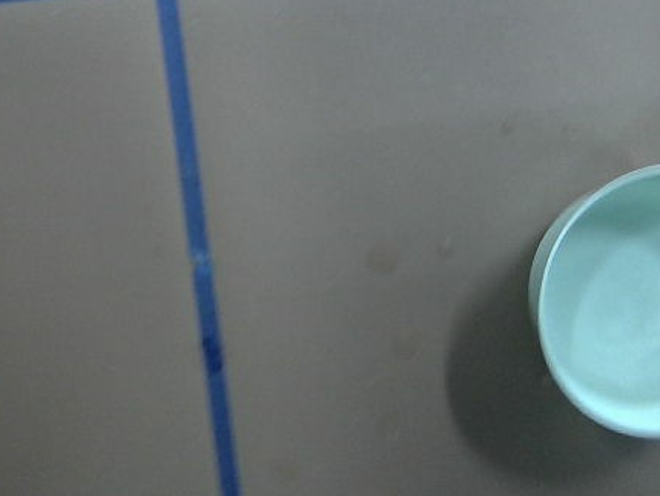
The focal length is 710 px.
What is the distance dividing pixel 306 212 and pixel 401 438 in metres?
0.122

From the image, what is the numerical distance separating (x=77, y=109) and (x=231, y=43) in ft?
0.253

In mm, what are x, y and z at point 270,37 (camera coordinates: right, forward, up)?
(-28, 330, 98)

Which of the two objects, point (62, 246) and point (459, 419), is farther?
point (459, 419)

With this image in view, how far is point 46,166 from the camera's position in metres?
0.328

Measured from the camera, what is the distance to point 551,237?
32.3 cm

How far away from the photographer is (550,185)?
35.0 cm

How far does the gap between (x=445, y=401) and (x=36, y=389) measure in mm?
198

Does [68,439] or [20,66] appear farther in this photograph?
[68,439]

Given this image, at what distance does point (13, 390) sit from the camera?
339 mm

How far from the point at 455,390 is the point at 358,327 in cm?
5.8

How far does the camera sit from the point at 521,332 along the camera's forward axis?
1.174ft

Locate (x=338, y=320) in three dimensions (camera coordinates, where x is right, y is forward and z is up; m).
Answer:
(0.004, 0.349, -0.035)

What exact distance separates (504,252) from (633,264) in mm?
62

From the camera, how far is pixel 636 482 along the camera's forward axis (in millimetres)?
372

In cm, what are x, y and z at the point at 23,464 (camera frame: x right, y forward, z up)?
(-14.6, 34.4, -10.3)

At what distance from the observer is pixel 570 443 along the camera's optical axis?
367 millimetres

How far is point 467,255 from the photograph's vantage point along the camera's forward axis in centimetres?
35.1

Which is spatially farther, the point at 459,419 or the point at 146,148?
the point at 459,419

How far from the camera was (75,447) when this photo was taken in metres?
0.345

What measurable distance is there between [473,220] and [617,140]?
82 millimetres
